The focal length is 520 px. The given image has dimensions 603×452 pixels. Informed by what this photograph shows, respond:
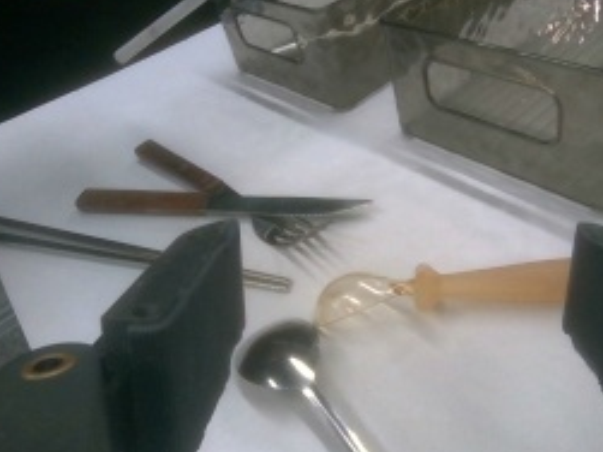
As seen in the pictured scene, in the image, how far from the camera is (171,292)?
0.251 feet

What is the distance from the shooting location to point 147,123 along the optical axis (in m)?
0.441

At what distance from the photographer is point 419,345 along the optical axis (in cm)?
22.0

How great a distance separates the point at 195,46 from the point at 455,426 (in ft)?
1.522

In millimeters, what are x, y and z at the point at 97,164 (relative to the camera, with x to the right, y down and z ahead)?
(-153, -46, 411)

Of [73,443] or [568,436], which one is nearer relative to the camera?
[73,443]

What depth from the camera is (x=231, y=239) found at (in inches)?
3.70

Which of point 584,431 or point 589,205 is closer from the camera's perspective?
point 584,431

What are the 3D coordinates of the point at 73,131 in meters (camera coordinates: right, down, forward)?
(-0.192, -0.081, 0.464)

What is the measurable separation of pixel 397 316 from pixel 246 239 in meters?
0.106

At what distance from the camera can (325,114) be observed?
1.256ft

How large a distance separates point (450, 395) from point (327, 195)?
0.479 feet

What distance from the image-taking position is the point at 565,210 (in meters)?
0.252

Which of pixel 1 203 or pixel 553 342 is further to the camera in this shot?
pixel 1 203

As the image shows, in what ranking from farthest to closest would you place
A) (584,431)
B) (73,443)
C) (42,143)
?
(42,143)
(584,431)
(73,443)

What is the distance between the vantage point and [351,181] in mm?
316

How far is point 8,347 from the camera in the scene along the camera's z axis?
126.9 cm

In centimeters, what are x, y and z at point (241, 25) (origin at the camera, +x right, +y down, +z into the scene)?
(-4.7, -16.0, 42.0)

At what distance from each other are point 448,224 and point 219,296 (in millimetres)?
201

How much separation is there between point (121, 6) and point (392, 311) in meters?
1.238

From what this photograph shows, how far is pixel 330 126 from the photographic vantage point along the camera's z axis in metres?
0.368

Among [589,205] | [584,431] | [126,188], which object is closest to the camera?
[584,431]
